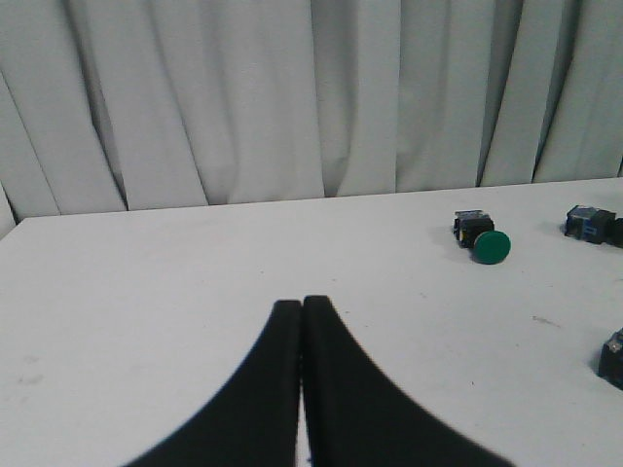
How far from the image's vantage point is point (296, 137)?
0.639 meters

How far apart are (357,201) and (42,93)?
0.423m

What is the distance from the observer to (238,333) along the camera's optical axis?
0.436 m

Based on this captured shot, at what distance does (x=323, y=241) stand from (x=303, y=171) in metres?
0.132

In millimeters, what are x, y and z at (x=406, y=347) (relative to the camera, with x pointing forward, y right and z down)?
(409, 81, 116)

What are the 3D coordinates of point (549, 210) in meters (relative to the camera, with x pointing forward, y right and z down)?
(0.632, 0.312, -0.002)

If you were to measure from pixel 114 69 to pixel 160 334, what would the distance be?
1.073 feet

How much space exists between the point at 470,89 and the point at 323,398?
2.023 feet

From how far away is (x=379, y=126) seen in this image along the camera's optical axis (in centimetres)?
64.0

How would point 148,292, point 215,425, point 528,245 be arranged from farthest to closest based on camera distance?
point 528,245 > point 148,292 > point 215,425

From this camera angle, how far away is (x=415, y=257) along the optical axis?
1.763ft

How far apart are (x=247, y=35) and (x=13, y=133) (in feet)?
1.062

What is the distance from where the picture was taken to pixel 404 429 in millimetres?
65

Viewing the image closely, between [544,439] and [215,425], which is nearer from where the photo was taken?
[215,425]

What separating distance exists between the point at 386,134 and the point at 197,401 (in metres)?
0.421

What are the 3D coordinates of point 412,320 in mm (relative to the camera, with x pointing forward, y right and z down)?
(440, 92, 100)

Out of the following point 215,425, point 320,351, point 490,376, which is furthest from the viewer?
point 490,376

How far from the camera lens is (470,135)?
2.168 ft

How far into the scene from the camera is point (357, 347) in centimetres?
9.0

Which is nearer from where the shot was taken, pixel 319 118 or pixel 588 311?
pixel 588 311

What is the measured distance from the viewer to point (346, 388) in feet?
0.248

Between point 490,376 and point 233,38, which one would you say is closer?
point 490,376

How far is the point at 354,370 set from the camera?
0.267ft
